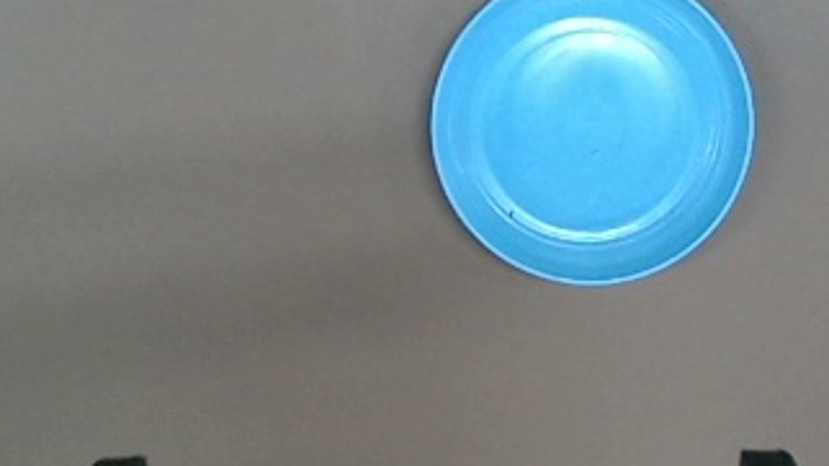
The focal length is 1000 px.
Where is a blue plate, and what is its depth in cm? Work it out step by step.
Location: (593, 117)
Opposite edges: (433, 124), (753, 124)
Apparent size = 753 - 433 = 320 px
Real size ≈ 19.5 cm
Depth = focal length × real size / apparent size = 1000 × 19.5 / 320 = 60.9 cm
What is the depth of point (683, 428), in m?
0.653
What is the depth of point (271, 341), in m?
0.645
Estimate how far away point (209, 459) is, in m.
0.654
